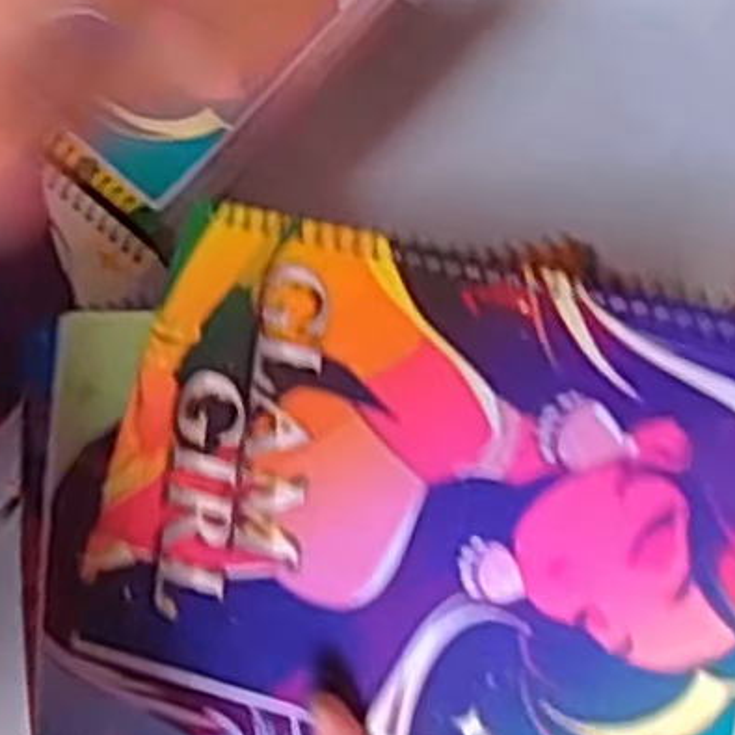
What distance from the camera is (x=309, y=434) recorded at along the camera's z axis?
387 mm

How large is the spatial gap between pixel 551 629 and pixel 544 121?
9.39 inches

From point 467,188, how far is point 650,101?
0.086 meters

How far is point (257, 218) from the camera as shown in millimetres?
397

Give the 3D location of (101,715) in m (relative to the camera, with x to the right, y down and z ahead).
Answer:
(-0.084, 0.108, 0.397)

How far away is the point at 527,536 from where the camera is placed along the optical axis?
37.6 cm

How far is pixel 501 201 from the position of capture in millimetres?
541

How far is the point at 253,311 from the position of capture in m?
0.396

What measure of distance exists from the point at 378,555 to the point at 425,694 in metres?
0.043

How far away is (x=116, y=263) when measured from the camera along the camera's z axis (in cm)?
45.1

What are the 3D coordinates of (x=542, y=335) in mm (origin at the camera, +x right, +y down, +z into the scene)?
(53, -11, 380)

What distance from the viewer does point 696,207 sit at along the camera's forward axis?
0.530 meters

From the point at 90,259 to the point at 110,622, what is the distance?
13.3 cm

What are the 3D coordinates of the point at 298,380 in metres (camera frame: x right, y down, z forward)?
(-0.022, 0.003, 0.390)

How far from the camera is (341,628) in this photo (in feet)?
1.256

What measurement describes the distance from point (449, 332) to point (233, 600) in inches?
4.16

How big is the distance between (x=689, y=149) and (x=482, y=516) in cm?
22.4

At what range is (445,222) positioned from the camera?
0.543 metres
